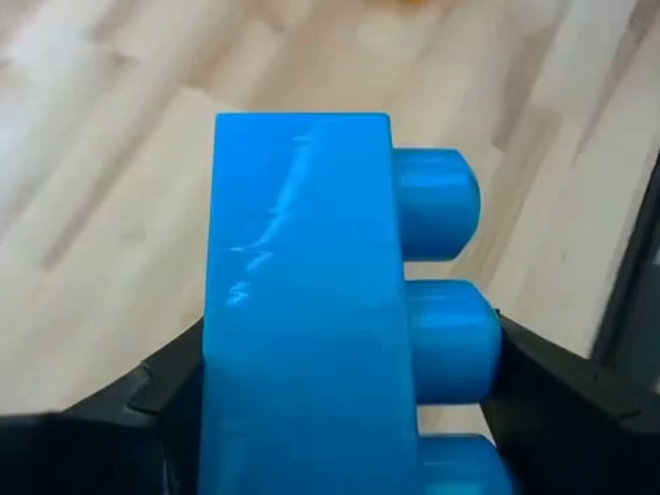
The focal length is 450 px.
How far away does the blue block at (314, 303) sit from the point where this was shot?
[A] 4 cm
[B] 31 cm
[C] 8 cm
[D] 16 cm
[C]

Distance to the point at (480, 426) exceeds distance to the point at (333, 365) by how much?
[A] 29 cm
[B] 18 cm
[B]

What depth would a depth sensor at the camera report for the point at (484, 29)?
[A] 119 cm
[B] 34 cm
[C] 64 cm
[B]

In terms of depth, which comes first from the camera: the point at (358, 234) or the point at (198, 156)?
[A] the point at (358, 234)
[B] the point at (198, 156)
[A]

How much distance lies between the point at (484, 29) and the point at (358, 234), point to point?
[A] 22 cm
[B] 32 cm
[B]

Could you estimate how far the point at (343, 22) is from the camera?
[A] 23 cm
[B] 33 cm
[B]

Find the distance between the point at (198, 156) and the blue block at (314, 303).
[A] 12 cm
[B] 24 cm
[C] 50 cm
[B]

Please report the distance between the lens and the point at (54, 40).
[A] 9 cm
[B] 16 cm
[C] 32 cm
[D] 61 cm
[C]

